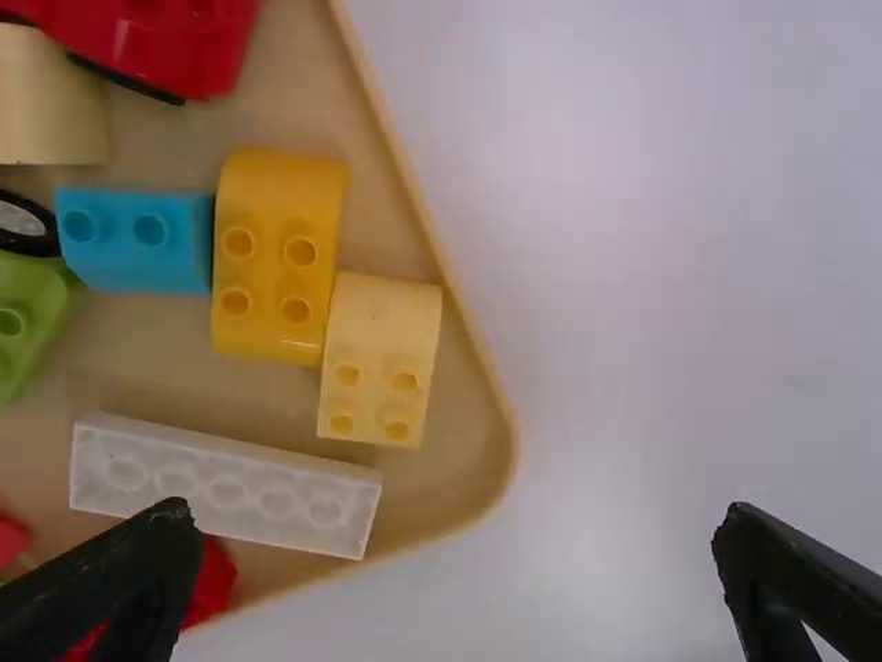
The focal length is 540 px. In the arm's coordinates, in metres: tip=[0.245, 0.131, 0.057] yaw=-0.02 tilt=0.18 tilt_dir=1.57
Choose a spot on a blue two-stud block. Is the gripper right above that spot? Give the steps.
Blue two-stud block: at (132, 239)
Spot straight below the gripper: (455, 369)
Offset right in the image ~ -0.079 m
Offset up in the image ~ 0.046 m
Image right, in the arm's axes = (cos(yaw), sin(yaw)) = (cos(-0.02), sin(-0.02)) = (1.000, -0.020)
Image up, in the arm's axes = (-sin(yaw), cos(yaw)) = (0.020, 1.000)
Move = offset right * image right + offset up * image up = -0.079 * (1.000, -0.020) + 0.046 * (0.020, 1.000) = (-0.078, 0.048) m
Goal = tip + move = (0.245, 0.131) + (-0.078, 0.048) = (0.167, 0.179) m
Distance to move = sqrt((-0.078)**2 + 0.048**2) = 0.092 m
Lined up (within 0.02 m)? 0.092 >= 0.02, so no
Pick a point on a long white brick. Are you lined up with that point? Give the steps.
Long white brick: at (228, 483)
Spot straight below the gripper: (455, 369)
Offset right in the image ~ -0.074 m
Offset up in the image ~ -0.034 m
Image right, in the arm's axes = (cos(yaw), sin(yaw)) = (cos(-0.02), sin(-0.02)) = (1.000, -0.020)
Image up, in the arm's axes = (-sin(yaw), cos(yaw)) = (0.020, 1.000)
Move = offset right * image right + offset up * image up = -0.074 * (1.000, -0.020) + (-0.034) * (0.020, 1.000) = (-0.075, -0.033) m
Goal = tip + move = (0.245, 0.131) + (-0.075, -0.033) = (0.170, 0.098) m
Distance to move = sqrt((-0.075)**2 + (-0.033)**2) = 0.082 m
Lined up (within 0.02 m)? 0.082 >= 0.02, so no
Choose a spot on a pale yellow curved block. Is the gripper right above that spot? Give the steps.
Pale yellow curved block: at (382, 364)
Spot straight below the gripper: (455, 369)
Offset right in the image ~ -0.021 m
Offset up in the image ~ 0.009 m
Image right, in the arm's axes = (cos(yaw), sin(yaw)) = (cos(-0.02), sin(-0.02)) = (1.000, -0.020)
Image up, in the arm's axes = (-sin(yaw), cos(yaw)) = (0.020, 1.000)
Move = offset right * image right + offset up * image up = -0.021 * (1.000, -0.020) + 0.009 * (0.020, 1.000) = (-0.021, 0.009) m
Goal = tip + move = (0.245, 0.131) + (-0.021, 0.009) = (0.224, 0.140) m
Distance to move = sqrt((-0.021)**2 + 0.009**2) = 0.023 m
Lined up (within 0.02 m)? 0.023 >= 0.02, so no
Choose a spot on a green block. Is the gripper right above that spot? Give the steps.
Green block: at (31, 311)
Spot straight below the gripper: (455, 369)
Offset right in the image ~ -0.116 m
Offset up in the image ~ 0.027 m
Image right, in the arm's axes = (cos(yaw), sin(yaw)) = (cos(-0.02), sin(-0.02)) = (1.000, -0.020)
Image up, in the arm's axes = (-sin(yaw), cos(yaw)) = (0.020, 1.000)
Move = offset right * image right + offset up * image up = -0.116 * (1.000, -0.020) + 0.027 * (0.020, 1.000) = (-0.115, 0.029) m
Goal = tip + move = (0.245, 0.131) + (-0.115, 0.029) = (0.130, 0.160) m
Distance to move = sqrt((-0.115)**2 + 0.029**2) = 0.119 m
Lined up (within 0.02 m)? 0.119 >= 0.02, so no
